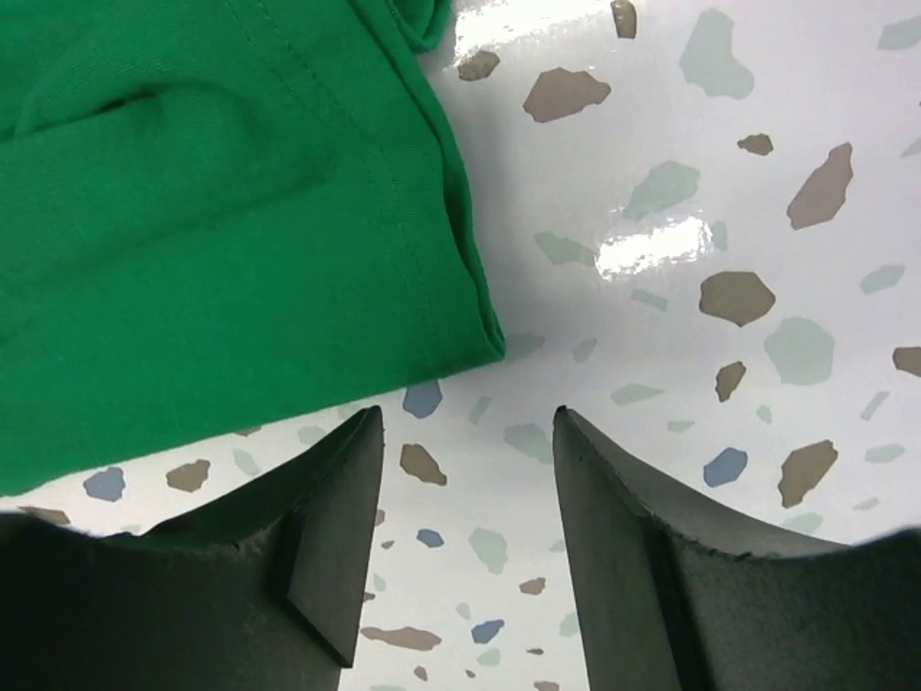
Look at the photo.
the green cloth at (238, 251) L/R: left
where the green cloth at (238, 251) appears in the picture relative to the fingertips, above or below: above
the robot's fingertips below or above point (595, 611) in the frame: above
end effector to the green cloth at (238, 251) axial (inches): 1.5
